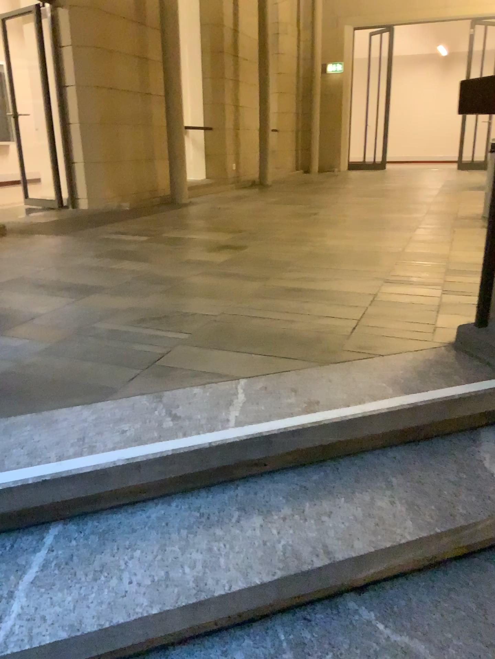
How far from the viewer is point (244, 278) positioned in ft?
10.1

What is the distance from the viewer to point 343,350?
2018 mm

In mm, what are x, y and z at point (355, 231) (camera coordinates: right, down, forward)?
(895, -743, 4500)

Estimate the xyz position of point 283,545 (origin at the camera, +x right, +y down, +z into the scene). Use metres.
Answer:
(0.09, 0.52, 1.27)

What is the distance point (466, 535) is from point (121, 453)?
88cm

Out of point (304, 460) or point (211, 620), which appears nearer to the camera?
point (211, 620)

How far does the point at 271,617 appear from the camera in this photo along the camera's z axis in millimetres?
1273

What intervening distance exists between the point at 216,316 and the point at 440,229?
9.14ft

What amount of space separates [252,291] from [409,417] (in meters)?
1.35

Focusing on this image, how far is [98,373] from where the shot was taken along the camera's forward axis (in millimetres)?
1861

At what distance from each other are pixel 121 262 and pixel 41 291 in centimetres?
70

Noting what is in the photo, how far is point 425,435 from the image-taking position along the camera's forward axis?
1.72 metres

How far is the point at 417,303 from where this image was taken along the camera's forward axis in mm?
2568

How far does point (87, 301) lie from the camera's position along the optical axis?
2688 mm

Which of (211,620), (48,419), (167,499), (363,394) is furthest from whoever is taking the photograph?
(363,394)

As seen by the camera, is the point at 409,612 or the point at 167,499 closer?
the point at 409,612

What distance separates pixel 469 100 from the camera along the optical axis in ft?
6.09

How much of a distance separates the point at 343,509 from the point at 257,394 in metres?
0.45

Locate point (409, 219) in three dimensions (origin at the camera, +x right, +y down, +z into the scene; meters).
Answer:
(1.49, -0.94, 5.00)

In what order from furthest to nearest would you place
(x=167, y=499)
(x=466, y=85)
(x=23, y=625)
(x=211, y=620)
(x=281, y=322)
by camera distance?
(x=281, y=322), (x=466, y=85), (x=167, y=499), (x=211, y=620), (x=23, y=625)

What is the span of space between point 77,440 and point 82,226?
3.84m

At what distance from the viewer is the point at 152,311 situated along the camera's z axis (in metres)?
2.50

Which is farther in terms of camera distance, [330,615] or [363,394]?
[363,394]
